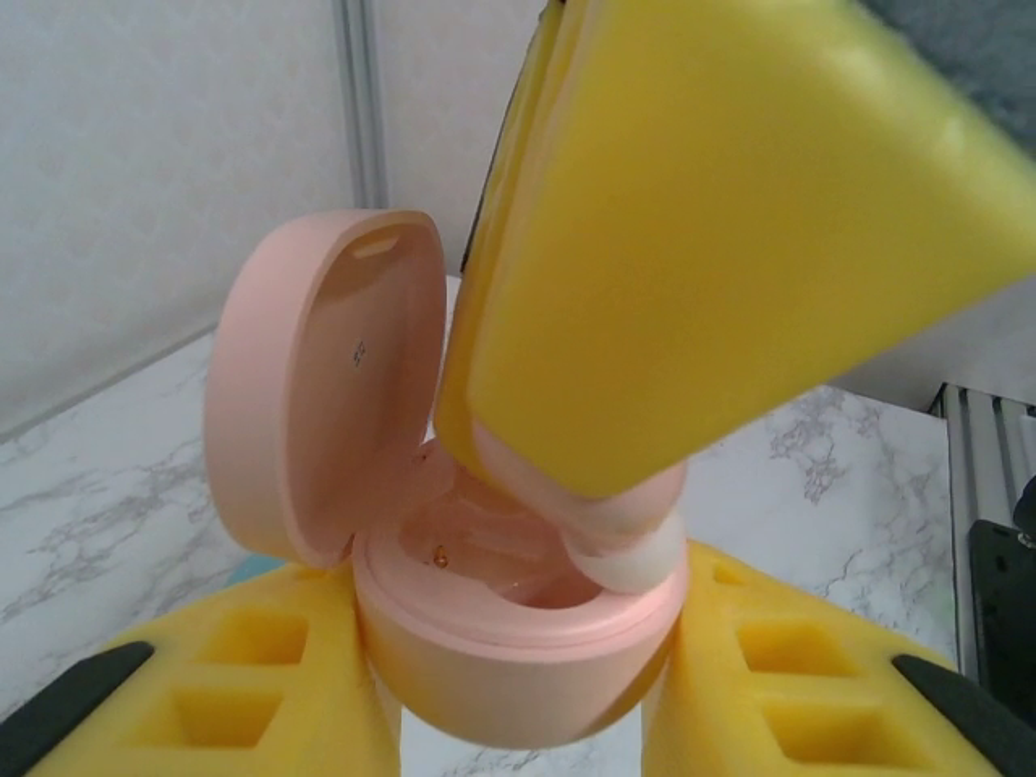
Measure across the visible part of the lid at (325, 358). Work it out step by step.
Physical span: about 3.8 cm
Opposite edges: (291, 557), (351, 211)
Span in pixels = sqrt((351 - 291)^2 + (557 - 211)^2) = 351 px
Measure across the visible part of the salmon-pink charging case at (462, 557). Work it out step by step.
Physical span: about 6.1 cm
Opposite edges: (247, 263), (592, 733)
Span in pixels = sqrt((592 - 247)^2 + (733 - 263)^2) = 583 px
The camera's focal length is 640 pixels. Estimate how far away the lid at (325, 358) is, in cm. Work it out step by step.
Distance from the camera = focal length * physical span / span in pixels = 640 * 3.8 / 351 = 6.9 cm
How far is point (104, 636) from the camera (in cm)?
38.6
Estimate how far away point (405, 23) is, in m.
0.748
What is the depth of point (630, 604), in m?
0.066
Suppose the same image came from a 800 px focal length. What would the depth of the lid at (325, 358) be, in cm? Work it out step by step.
Distance from the camera = focal length * physical span / span in pixels = 800 * 3.8 / 351 = 8.7 cm
